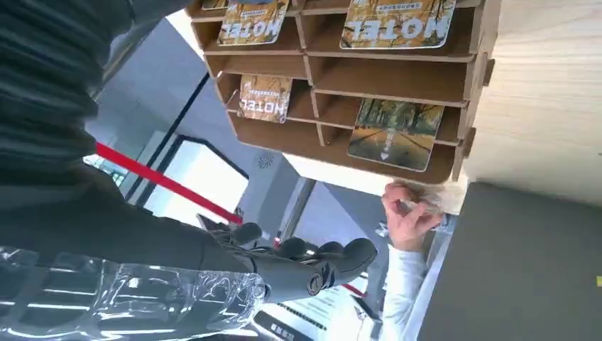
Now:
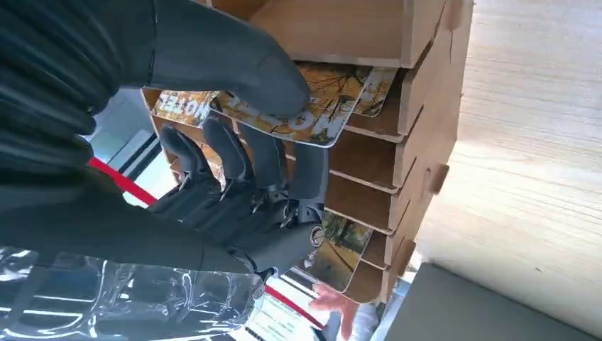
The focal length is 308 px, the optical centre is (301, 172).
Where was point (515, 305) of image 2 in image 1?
[575, 205]
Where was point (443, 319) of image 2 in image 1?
[501, 229]
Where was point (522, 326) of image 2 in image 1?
[586, 223]
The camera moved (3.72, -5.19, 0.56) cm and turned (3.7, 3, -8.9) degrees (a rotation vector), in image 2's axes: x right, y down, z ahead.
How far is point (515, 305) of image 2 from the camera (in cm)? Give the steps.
Match in image 1: (575, 205)
Lens distortion: small
With the camera's turn undone = (575, 205) rotated by (-3.7, -3, 8.9) degrees = (541, 263)
Disparity in y = 263 - 305 = -42 px
Pixels from centre = 263 - 172 = 91 px
Depth = (focal length * move down - pixels from centre * move ahead) / disparity = (308 * (-5.19) - 91 * 0.56) / (-42) = (-1598.52 - 50.96) / (-42) = -1649.48 / (-42) = 39.3 cm
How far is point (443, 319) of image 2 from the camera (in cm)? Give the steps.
Match in image 1: (501, 229)
Lens distortion: small
With the camera's turn undone = (501, 229) rotated by (-3.7, -3, 8.9) degrees = (470, 276)
Disparity in y = 276 - 319 = -43 px
Pixels from centre = 276 - 172 = 104 px
Depth = (focal length * move down - pixels from centre * move ahead) / disparity = (308 * (-5.19) - 104 * 0.56) / (-43) = (-1598.52 - 58.24) / (-43) = -1656.76 / (-43) = 38.5 cm
